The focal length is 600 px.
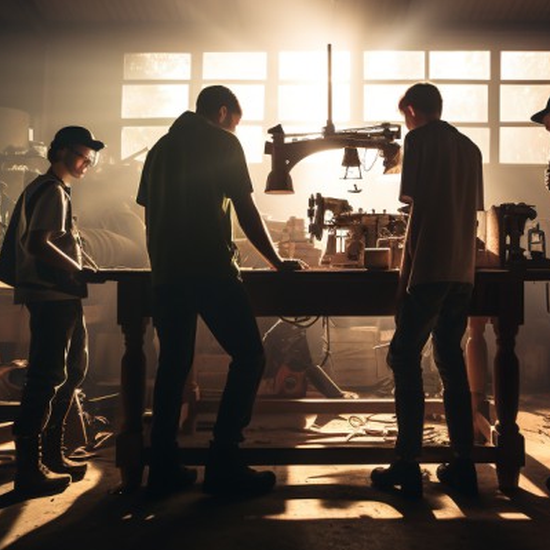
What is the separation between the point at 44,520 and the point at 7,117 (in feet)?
23.6

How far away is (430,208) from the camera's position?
9.26ft

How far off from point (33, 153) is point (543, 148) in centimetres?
731

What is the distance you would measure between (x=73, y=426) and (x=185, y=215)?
205 cm

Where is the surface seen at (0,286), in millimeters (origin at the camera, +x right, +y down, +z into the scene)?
(-2577, 93, 5819)

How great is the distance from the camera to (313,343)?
317 inches

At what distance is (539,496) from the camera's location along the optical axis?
10.1ft

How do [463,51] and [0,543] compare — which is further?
[463,51]

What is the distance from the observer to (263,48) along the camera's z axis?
29.7ft

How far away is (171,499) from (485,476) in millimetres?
1760

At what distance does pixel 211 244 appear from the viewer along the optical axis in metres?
2.84

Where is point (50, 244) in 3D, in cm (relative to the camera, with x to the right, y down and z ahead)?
(-111, -16, 305)

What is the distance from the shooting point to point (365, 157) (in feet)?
29.2

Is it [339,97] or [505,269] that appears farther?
[339,97]

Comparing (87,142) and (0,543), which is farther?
(87,142)

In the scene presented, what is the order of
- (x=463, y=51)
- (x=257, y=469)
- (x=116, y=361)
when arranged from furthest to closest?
1. (x=463, y=51)
2. (x=116, y=361)
3. (x=257, y=469)

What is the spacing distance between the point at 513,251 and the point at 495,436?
3.27 feet

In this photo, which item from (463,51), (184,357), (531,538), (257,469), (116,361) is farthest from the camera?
(463,51)

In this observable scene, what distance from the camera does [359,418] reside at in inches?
212

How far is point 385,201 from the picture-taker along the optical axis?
352 inches

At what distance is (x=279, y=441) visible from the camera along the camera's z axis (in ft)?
14.2

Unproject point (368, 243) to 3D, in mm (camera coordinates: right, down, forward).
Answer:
(556, -190, 3525)

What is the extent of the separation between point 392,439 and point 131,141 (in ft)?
21.9
